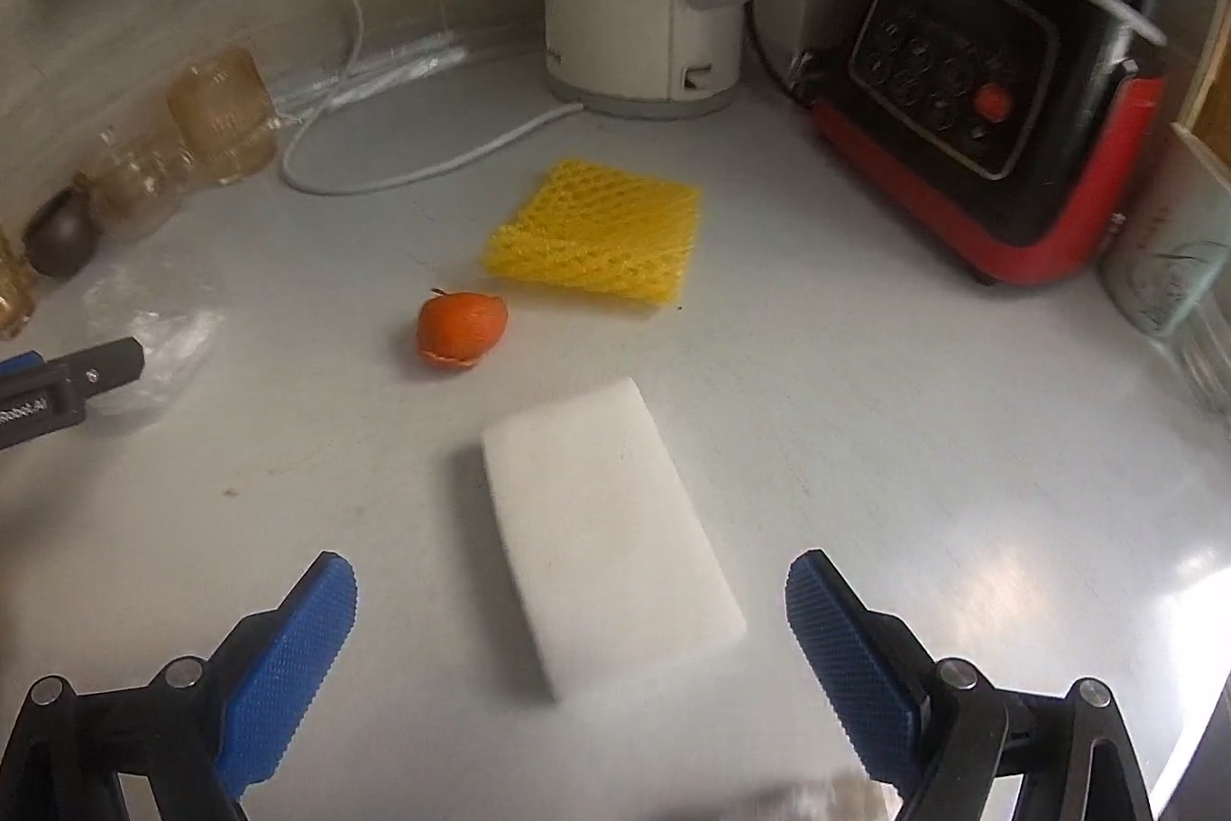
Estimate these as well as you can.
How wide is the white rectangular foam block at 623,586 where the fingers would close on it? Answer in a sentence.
Edge to edge, the white rectangular foam block at 623,586 spans 0.060 m.
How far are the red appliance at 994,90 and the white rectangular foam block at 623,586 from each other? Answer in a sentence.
In the real scene, the red appliance at 994,90 and the white rectangular foam block at 623,586 are separated by 0.290 m, point to point.
